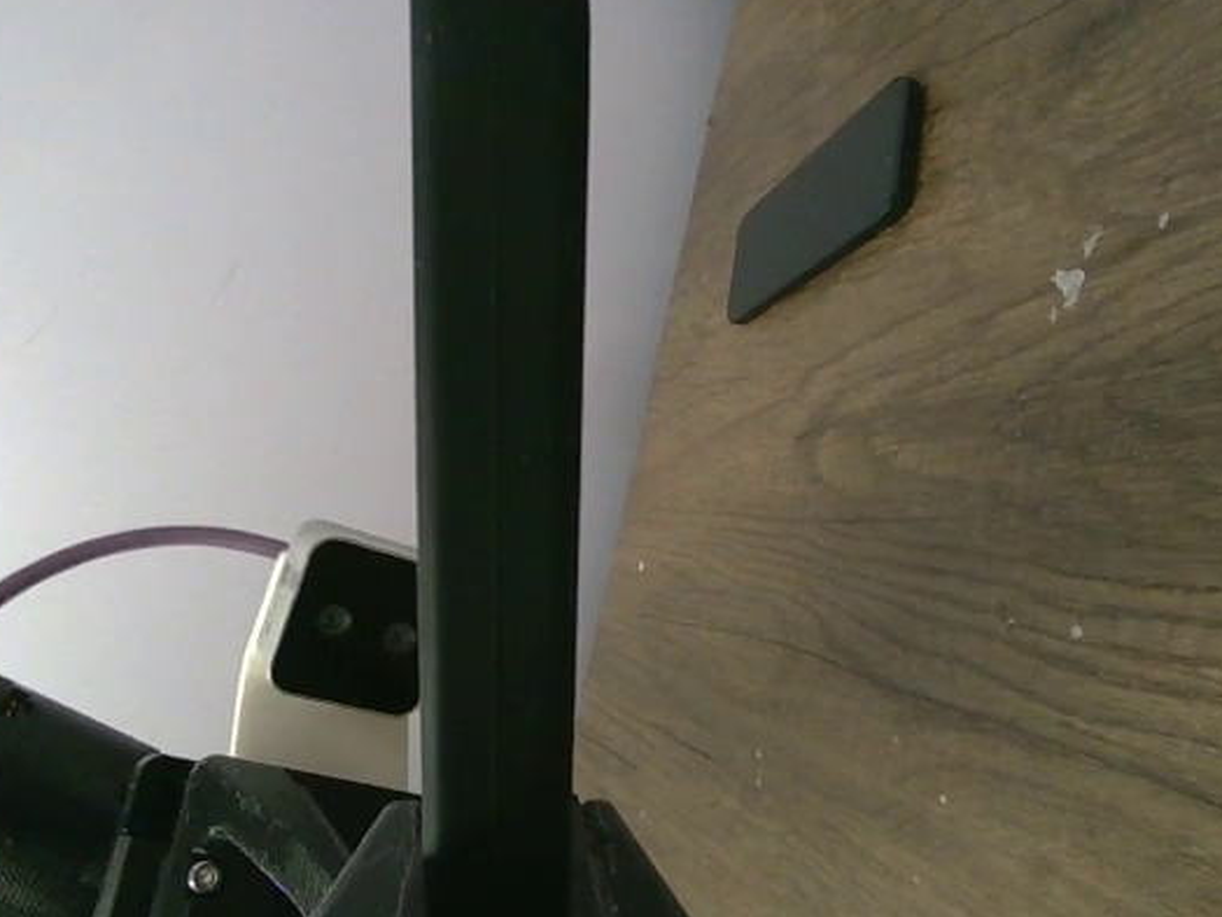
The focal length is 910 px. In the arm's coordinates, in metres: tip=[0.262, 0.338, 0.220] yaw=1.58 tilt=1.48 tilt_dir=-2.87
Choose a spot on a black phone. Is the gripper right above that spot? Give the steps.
Black phone: pixel (852, 185)
Going straight down, the gripper lands: right of the picture
Error right in the picture ≈ -0.012 m
Error up in the picture ≈ 0.376 m
Picture right, in the arm's axes = (cos(yaw), sin(yaw)) = (cos(1.58), sin(1.58)) = (-0.009, 1.000)
Picture up, in the arm's axes = (-sin(yaw), cos(yaw)) = (-1.000, -0.009)
Move = error right × picture right + error up × picture up = -0.012 × (-0.009, 1.000) + 0.376 × (-1.000, -0.009) = (-0.376, -0.015) m
New position = tip + move = (0.262, 0.338) + (-0.376, -0.015) = (-0.114, 0.323) m
Distance to move = √((-0.376)² + (-0.015)²) = 0.376 m
Lined up (within 0.02 m)? 0.376 ≥ 0.02, so no
